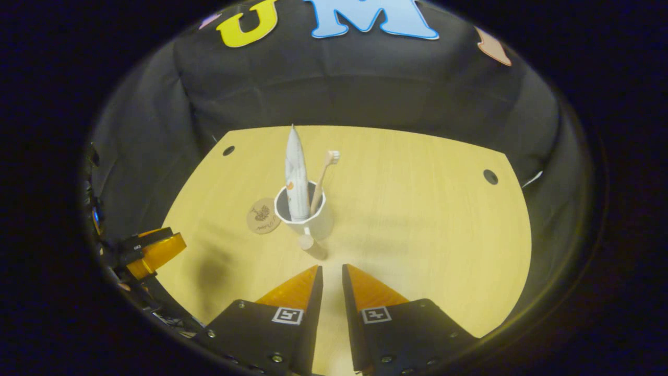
Q1. what is distance of the spot at pixel (315, 192) to the camera
Give it in cm.
A1. Approx. 23 centimetres.

Q2. what is distance of the spot at pixel (419, 81) to the camera
Give it in cm.
A2. Approx. 32 centimetres.

Q3. please estimate depth for the spot at pixel (331, 243)
Give it in cm.
A3. Approx. 30 centimetres.

Q4. Check whether the distance from the camera to the spot at pixel (293, 261) is below 51 centimetres. Yes or no?
A4. Yes.

Q5. Tell me the distance from the viewpoint to the spot at pixel (362, 120). Give it in cm.
A5. Approx. 50 centimetres.

